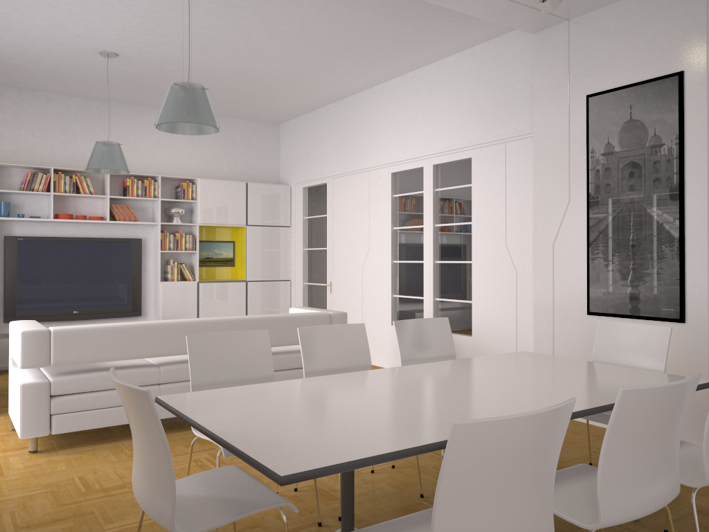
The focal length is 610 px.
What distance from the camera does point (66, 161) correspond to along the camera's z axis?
812 centimetres

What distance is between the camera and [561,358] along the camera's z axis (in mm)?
3740

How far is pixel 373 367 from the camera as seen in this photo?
24.7 ft

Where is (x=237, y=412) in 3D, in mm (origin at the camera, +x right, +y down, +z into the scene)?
(-460, 628, 2419)

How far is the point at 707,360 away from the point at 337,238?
16.7 ft

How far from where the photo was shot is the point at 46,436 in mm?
4591

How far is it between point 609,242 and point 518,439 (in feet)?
11.8

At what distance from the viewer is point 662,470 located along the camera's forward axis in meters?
2.11

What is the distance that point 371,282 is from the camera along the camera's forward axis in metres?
7.75

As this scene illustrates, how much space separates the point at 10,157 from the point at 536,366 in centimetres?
712

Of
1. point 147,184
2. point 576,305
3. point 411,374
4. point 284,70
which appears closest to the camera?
point 411,374

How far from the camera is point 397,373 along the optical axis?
324 cm

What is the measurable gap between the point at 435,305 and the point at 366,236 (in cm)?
151

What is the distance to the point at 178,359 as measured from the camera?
16.1ft

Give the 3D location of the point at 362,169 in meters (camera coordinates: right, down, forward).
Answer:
(0.10, -1.07, 7.88)

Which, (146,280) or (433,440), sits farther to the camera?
(146,280)

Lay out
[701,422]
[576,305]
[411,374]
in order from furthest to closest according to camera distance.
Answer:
[576,305], [701,422], [411,374]

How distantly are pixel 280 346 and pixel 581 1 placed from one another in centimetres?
383

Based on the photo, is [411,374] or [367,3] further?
[367,3]

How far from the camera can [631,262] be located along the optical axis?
4640mm

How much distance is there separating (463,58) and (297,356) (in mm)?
3525

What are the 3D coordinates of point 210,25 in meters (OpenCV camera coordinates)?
(-1.34, -2.12, 5.70)

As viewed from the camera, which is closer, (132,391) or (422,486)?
(132,391)
